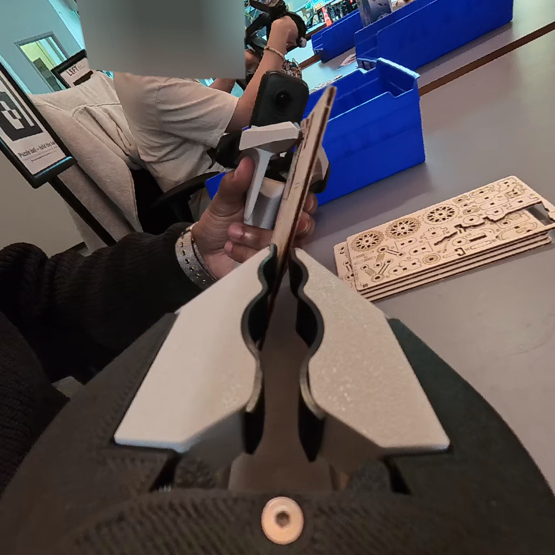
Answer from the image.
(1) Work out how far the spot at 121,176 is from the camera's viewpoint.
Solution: About 108.2 cm.
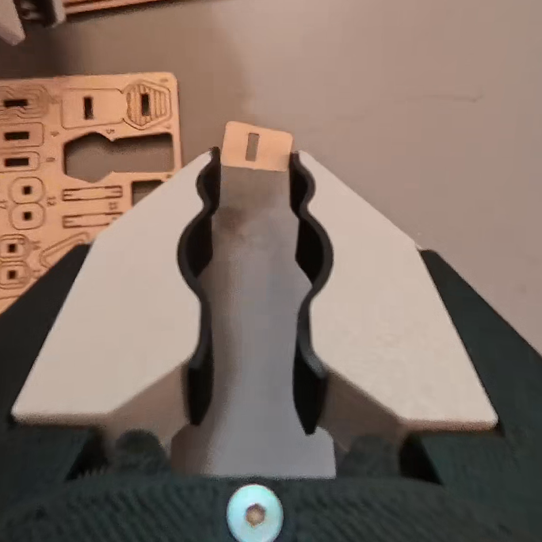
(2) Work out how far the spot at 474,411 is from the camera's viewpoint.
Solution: About 6.9 cm.
